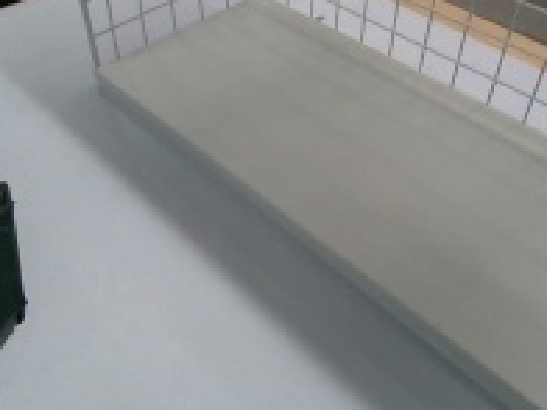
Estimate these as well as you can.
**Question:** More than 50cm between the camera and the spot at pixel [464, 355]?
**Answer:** nope

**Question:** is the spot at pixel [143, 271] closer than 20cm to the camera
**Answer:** nope

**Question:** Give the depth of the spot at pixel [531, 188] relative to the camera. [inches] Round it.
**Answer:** I'd estimate 13in.

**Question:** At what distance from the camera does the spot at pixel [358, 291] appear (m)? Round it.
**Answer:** The depth is 0.30m.

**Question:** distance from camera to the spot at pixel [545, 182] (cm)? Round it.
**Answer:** Looks like 32cm.

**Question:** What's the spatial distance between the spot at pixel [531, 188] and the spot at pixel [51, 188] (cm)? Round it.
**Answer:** ~26cm

